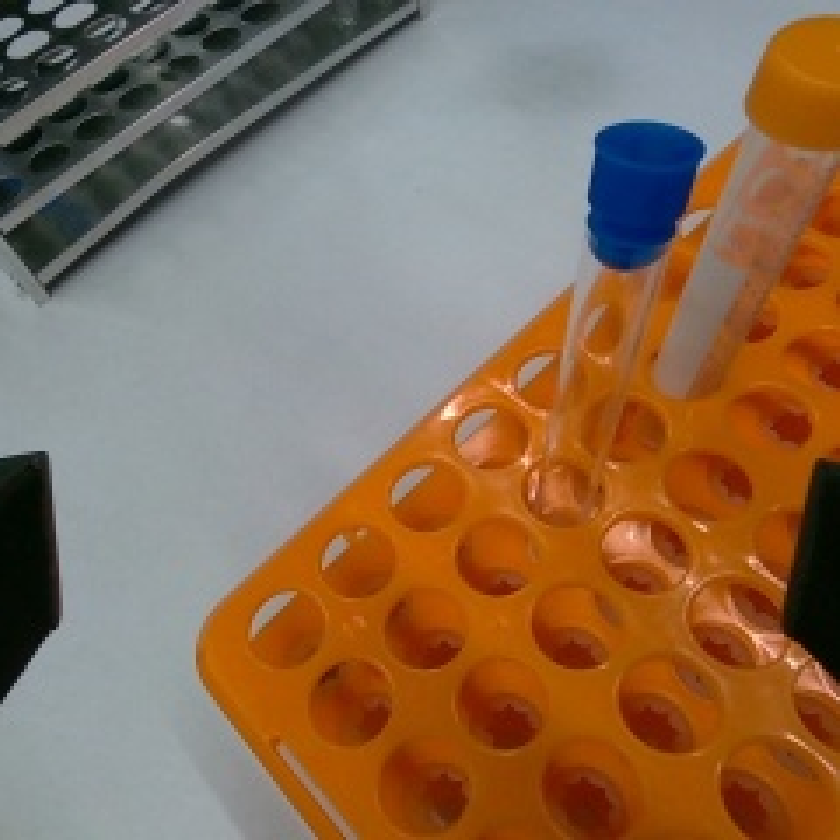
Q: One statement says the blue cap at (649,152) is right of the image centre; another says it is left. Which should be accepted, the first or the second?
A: The first.
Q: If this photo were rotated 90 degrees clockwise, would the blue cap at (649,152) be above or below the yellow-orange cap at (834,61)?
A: Above.
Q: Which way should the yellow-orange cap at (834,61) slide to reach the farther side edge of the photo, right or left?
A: Left.
